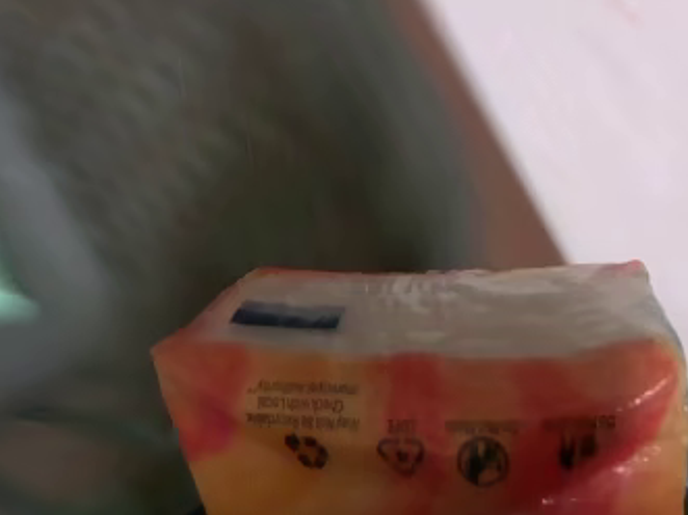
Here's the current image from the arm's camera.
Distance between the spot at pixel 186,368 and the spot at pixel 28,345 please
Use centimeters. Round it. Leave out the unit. 33
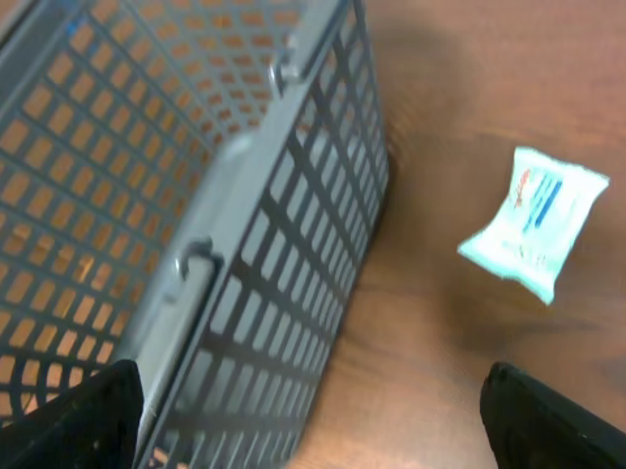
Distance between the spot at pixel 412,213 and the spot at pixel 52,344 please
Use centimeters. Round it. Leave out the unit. 37
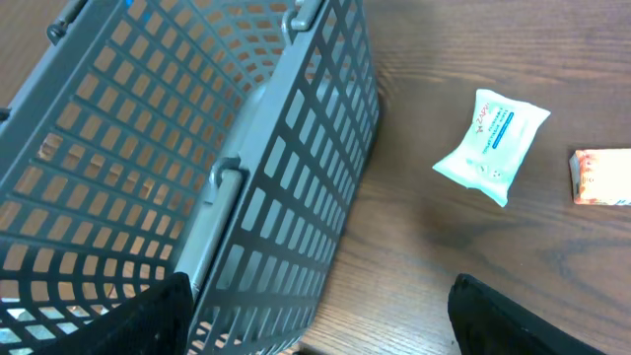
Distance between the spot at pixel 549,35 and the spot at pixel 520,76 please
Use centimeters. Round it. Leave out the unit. 7
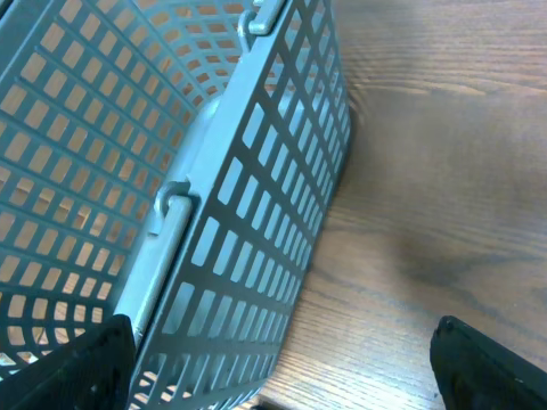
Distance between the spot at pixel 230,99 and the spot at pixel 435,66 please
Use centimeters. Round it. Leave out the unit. 38
